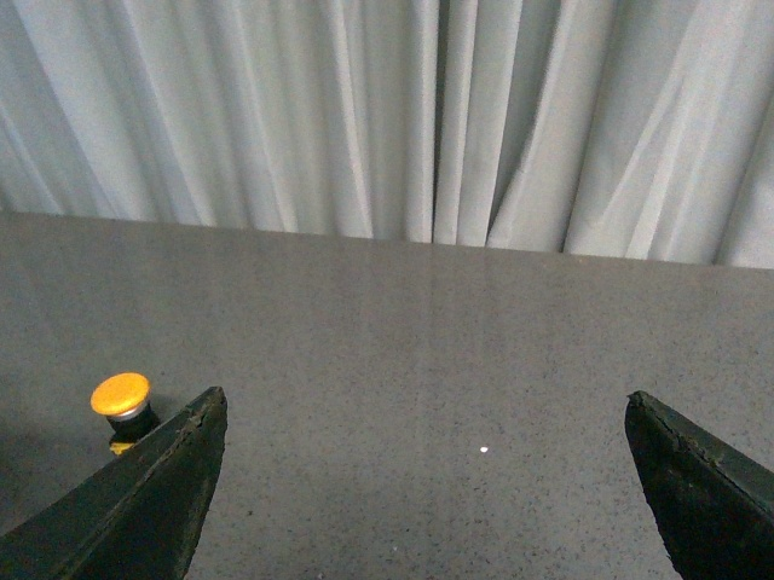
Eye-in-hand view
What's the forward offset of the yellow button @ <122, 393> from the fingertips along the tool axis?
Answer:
181 millimetres
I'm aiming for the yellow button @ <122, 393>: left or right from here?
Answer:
left
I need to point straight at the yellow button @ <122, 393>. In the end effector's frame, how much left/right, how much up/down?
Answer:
left by 196 millimetres, down by 159 millimetres
